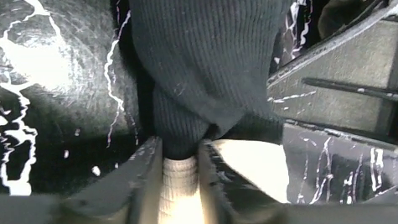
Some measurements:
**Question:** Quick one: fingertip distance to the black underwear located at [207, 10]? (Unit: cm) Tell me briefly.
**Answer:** 6.4 cm.

